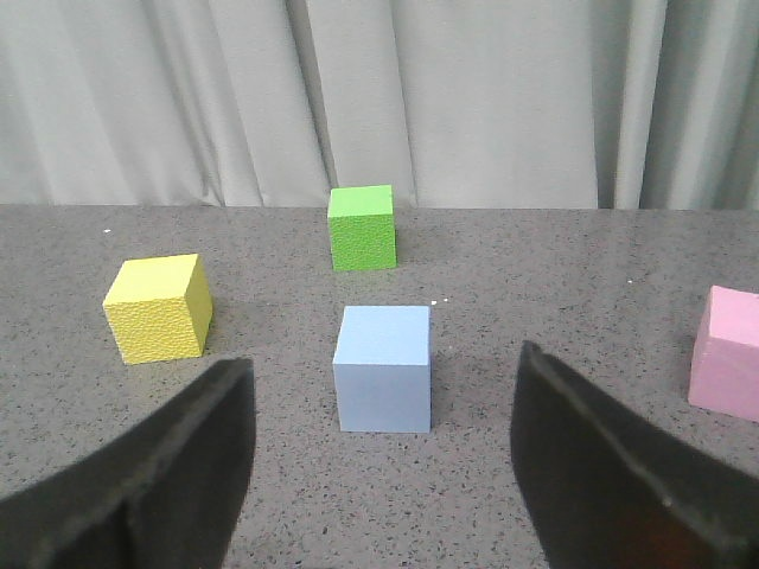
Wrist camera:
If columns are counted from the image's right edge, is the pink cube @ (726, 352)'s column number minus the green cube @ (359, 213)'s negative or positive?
Negative

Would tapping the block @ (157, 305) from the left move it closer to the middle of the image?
Yes

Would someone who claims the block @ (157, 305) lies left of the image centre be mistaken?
No

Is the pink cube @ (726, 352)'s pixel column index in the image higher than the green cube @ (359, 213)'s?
Yes

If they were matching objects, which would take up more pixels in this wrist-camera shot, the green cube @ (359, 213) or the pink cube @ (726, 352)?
The pink cube

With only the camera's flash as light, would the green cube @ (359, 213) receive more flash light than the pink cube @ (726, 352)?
No

